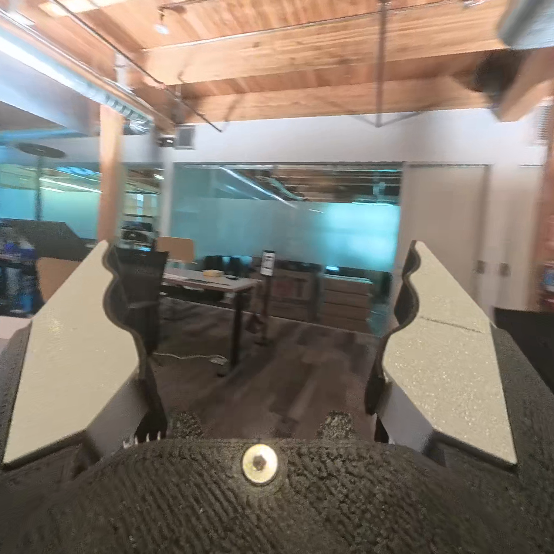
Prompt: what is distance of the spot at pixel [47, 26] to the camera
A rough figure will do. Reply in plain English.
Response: About 9 ft.

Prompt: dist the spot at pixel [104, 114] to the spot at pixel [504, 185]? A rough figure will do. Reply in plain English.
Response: Approximately 17 ft.

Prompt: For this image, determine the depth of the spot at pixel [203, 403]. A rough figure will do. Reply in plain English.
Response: 7 ft, roughly.

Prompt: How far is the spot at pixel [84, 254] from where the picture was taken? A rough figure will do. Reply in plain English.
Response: Roughly 4 ft.

